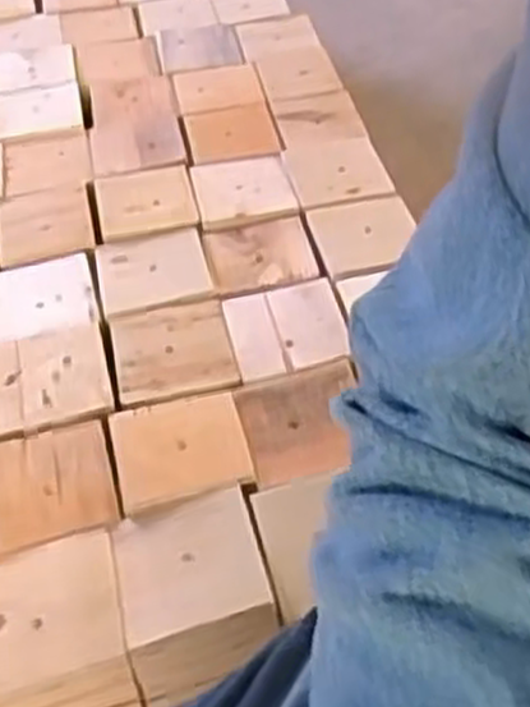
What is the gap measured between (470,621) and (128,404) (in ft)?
1.729

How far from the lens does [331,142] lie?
0.981 meters

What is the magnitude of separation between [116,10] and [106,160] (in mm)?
321

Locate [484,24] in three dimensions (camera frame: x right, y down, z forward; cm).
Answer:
(32.9, -49.0, 140.0)

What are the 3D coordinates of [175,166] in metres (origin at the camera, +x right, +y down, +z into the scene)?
(-0.089, -0.185, 0.965)

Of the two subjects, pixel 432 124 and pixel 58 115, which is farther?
pixel 432 124

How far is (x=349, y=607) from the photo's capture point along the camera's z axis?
0.284m

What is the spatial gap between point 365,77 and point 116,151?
1.729 ft

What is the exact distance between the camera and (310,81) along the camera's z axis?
1.053m

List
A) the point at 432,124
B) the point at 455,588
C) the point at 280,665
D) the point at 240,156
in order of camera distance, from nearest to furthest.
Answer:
the point at 455,588 < the point at 280,665 < the point at 240,156 < the point at 432,124

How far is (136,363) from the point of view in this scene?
798 millimetres

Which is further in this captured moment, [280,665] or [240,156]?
[240,156]

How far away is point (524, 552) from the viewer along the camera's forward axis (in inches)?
10.73

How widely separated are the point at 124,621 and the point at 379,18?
51.15 inches

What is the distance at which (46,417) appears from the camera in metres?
0.771

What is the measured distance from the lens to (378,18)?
1.674 metres

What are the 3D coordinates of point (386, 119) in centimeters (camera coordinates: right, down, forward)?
(16.7, -32.3, 132.6)

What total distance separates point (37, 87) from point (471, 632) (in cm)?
93.8

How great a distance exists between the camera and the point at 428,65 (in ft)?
4.529

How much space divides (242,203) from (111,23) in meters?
0.398

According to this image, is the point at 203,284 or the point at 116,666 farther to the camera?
the point at 203,284

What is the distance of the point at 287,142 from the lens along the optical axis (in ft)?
3.229

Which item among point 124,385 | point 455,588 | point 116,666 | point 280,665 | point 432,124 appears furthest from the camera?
point 432,124
